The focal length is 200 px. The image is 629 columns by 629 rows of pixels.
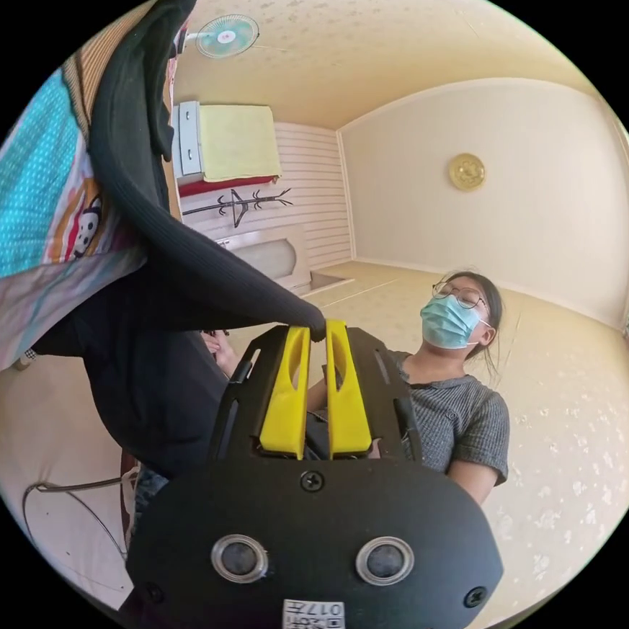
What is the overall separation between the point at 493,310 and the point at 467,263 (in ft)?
7.100

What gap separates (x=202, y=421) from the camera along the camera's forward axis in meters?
0.264

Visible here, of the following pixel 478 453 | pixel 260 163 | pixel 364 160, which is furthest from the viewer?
pixel 364 160

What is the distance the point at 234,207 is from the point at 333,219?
5.500 feet

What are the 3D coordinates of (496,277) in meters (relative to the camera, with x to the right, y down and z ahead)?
(2.028, -0.444, 1.701)

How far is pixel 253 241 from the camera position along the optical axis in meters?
2.587

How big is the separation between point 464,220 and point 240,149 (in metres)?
2.670

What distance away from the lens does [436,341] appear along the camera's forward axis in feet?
1.484

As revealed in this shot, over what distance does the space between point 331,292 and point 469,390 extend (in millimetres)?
1854

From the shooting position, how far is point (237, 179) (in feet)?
6.331

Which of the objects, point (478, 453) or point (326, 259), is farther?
point (326, 259)

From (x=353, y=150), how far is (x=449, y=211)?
1.930 meters

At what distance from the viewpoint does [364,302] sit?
5.864ft

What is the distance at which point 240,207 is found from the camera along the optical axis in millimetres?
2265

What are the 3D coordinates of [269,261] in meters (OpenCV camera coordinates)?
(-0.635, -0.747, 2.810)

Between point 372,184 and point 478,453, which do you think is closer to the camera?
point 478,453

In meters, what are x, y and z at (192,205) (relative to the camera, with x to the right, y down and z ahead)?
(-1.452, -1.296, 1.974)

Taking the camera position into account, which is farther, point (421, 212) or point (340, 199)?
point (340, 199)

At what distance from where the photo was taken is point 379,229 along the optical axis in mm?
2982

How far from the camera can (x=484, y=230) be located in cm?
165.4

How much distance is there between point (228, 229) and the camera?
7.664ft

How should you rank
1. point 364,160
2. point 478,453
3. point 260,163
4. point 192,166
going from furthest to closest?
point 364,160 > point 260,163 > point 192,166 > point 478,453

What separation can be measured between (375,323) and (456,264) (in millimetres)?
1623
